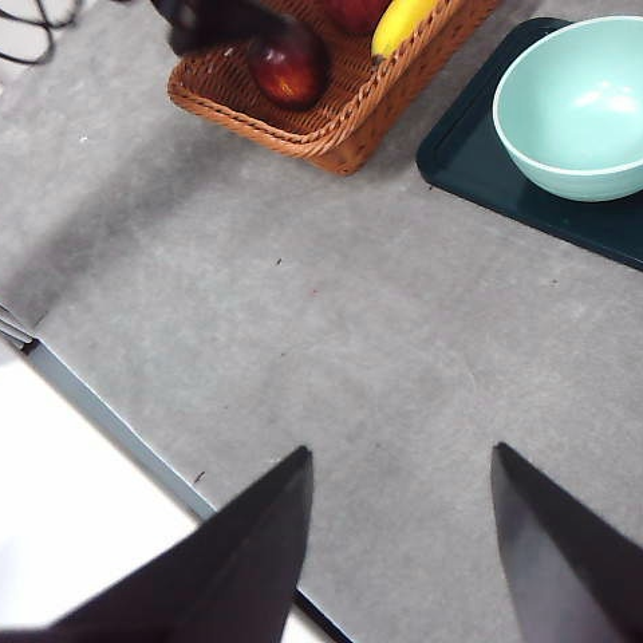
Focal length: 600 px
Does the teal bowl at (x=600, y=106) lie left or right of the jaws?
Right.
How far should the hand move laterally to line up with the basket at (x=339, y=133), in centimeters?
Left by 3.9 cm.
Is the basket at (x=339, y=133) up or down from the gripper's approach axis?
Up.
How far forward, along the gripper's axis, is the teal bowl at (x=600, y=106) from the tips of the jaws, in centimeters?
31.6 cm.
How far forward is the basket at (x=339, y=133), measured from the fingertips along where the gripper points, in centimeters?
30.3 cm.
